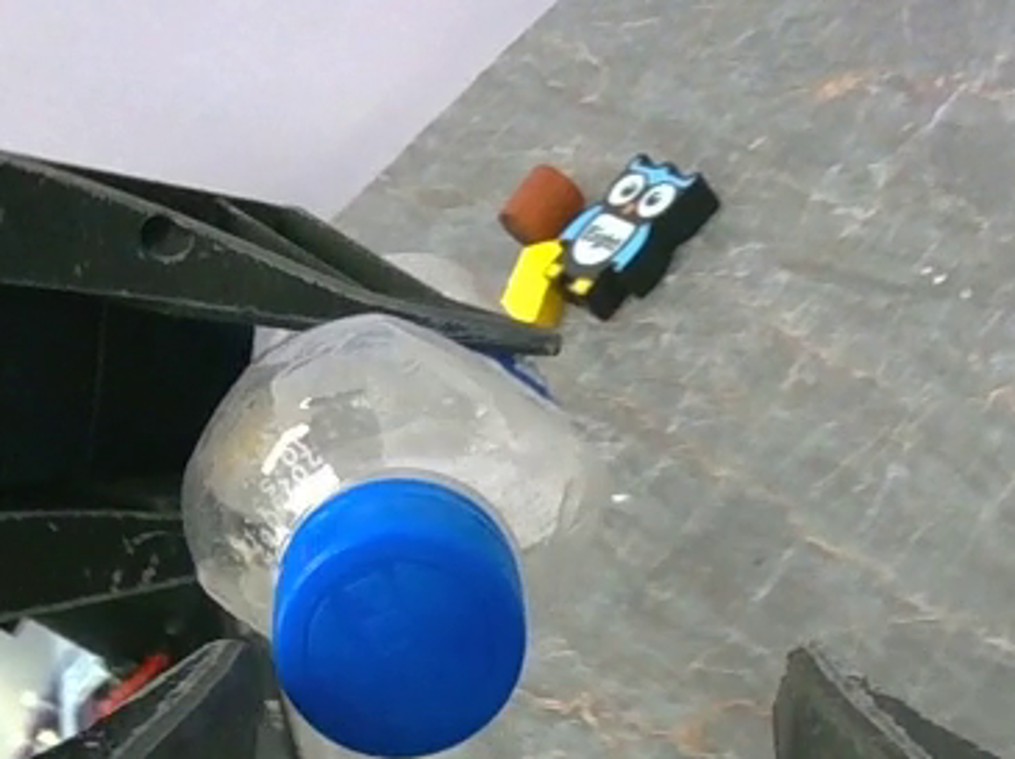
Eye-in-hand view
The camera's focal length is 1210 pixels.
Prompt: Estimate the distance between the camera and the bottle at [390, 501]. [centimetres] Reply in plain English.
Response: Approximately 13.8 cm.

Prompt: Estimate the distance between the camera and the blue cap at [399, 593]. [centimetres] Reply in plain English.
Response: Approximately 13.4 cm.

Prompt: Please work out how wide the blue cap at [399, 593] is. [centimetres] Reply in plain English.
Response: I'd estimate 2.8 cm.

